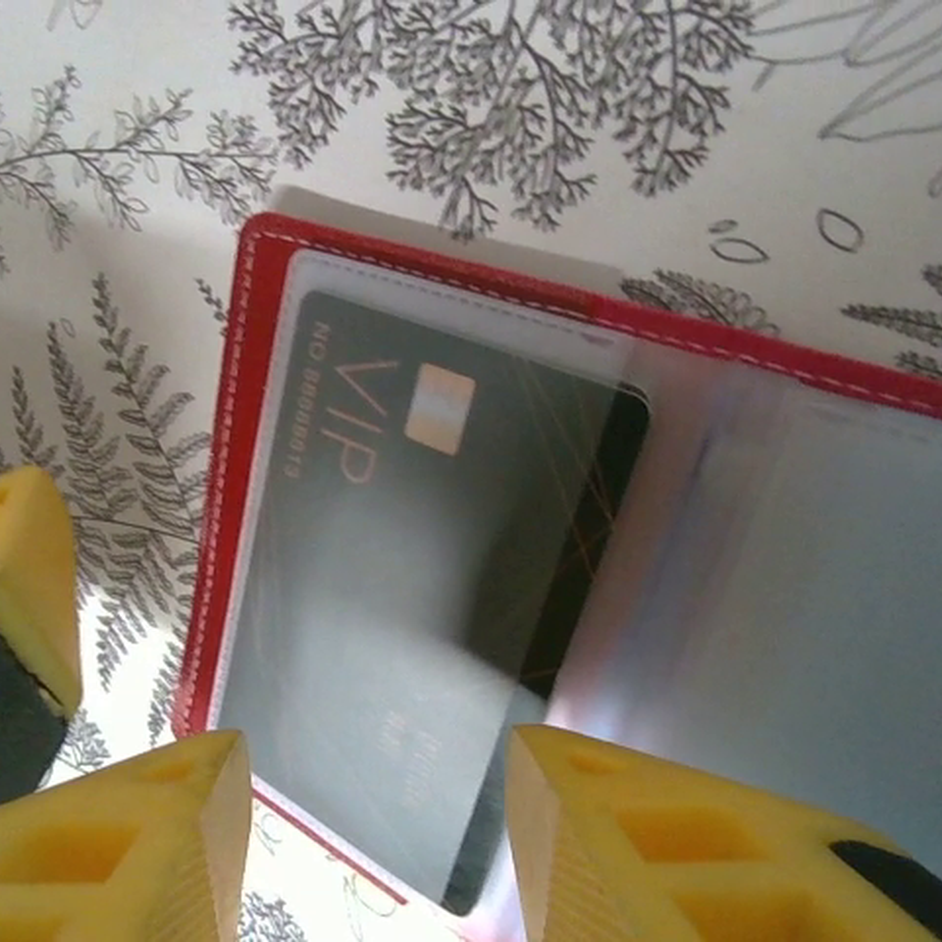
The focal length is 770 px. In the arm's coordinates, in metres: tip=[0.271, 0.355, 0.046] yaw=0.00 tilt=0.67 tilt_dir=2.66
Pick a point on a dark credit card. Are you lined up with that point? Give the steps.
Dark credit card: at (448, 471)
Going straight down, the gripper lands at: (462, 697)
Offset right in the picture ≈ -0.002 m
Offset up in the picture ≈ 0.034 m
Picture right, in the arm's axes = (cos(yaw), sin(yaw)) = (cos(0.00), sin(0.00)) = (1.000, 0.000)
Picture up, in the arm's axes = (-sin(yaw), cos(yaw)) = (0.000, 1.000)
Move = offset right · picture right + offset up · picture up = -0.002 · (1.000, 0.000) + 0.034 · (0.000, 1.000) = (-0.002, 0.034) m
Target = tip + move = (0.271, 0.355) + (-0.002, 0.034) = (0.269, 0.389) m
Length of the move = √((-0.002)² + 0.034²) = 0.034 m
Lined up (within 0.02 m)? 0.034 ≥ 0.02, so no
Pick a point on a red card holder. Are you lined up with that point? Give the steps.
Red card holder: at (752, 627)
Going straight down, the gripper lands at: (462, 697)
Offset right in the picture ≈ 0.037 m
Offset up in the picture ≈ 0.016 m
Picture right, in the arm's axes = (cos(yaw), sin(yaw)) = (cos(0.00), sin(0.00)) = (1.000, 0.000)
Picture up, in the arm's axes = (-sin(yaw), cos(yaw)) = (0.000, 1.000)
Move = offset right · picture right + offset up · picture up = 0.037 · (1.000, 0.000) + 0.016 · (0.000, 1.000) = (0.037, 0.016) m
Target = tip + move = (0.271, 0.355) + (0.037, 0.016) = (0.308, 0.371) m
Length of the move = √(0.037² + 0.016²) = 0.040 m
Lined up (within 0.02 m)? 0.040 ≥ 0.02, so no
